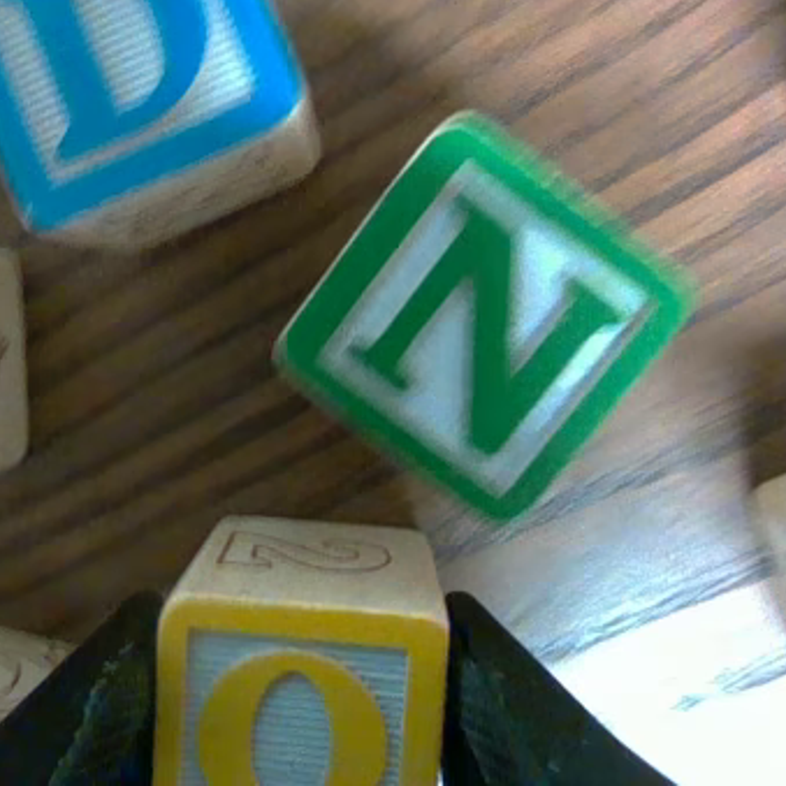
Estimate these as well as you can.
Sliding the yellow cube at pixel (304,610) over to the green-lettered cube at pixel (490,314) would move it in the image in this vertical direction: up.
In the frame, the green-lettered cube at pixel (490,314) relative to the yellow cube at pixel (304,610) is on the right.
